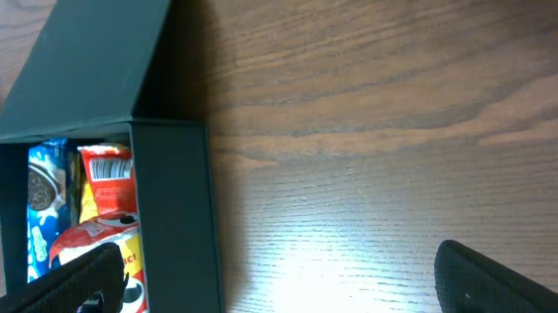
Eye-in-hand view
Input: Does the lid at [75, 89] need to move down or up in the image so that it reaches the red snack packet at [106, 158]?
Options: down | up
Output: down
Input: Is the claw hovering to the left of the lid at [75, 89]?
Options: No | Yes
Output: No
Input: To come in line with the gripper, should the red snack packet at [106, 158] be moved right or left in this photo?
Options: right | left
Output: right
